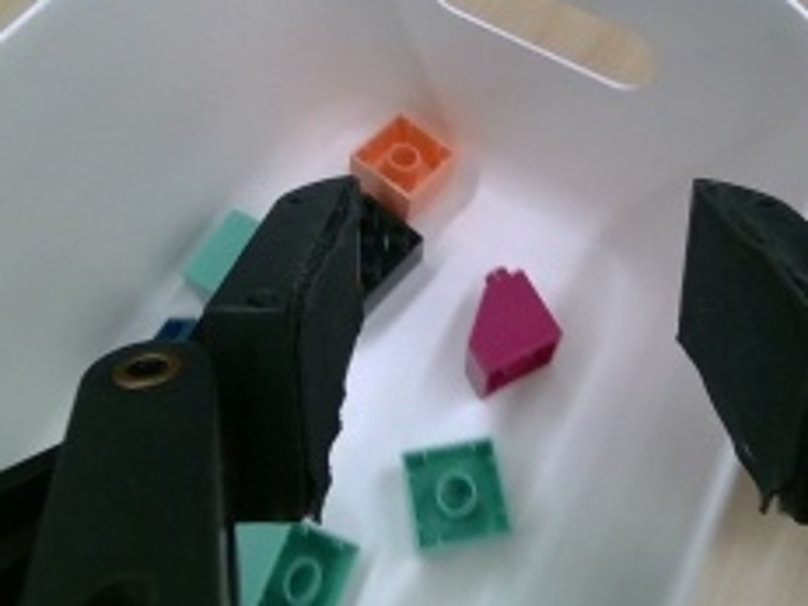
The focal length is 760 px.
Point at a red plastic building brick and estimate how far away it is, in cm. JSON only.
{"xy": [515, 331], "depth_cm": 27.2}
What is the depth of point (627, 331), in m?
0.298
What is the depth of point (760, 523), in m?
0.274
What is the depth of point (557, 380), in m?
0.291
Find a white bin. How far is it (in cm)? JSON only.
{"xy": [180, 89], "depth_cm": 24.2}
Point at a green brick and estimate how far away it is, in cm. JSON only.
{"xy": [459, 506], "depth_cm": 25.2}
